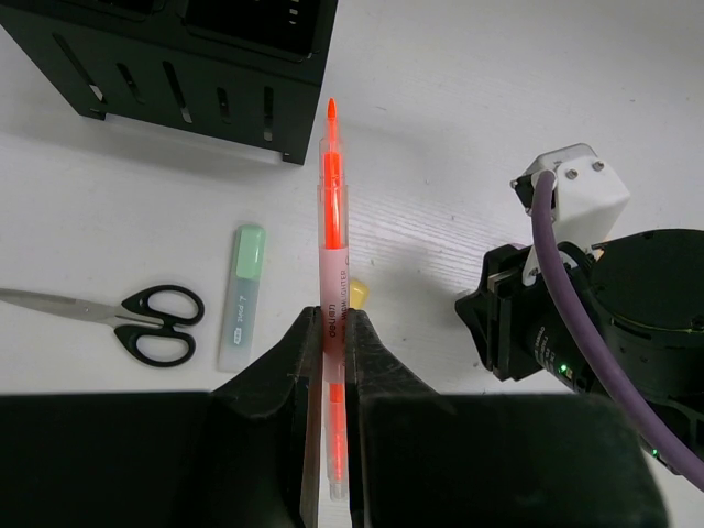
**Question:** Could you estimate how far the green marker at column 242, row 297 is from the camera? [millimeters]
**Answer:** Its depth is about 348 millimeters.

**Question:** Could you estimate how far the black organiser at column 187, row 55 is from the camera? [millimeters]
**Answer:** Its depth is about 250 millimeters.

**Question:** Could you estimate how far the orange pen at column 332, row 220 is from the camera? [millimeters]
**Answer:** Its depth is about 133 millimeters.

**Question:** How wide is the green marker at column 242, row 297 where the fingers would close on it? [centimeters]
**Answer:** I'd put it at 2.4 centimeters.

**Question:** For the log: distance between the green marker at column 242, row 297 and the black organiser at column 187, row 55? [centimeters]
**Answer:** Roughly 17.8 centimeters.

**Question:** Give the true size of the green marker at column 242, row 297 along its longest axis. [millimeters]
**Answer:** About 121 millimeters, I think.

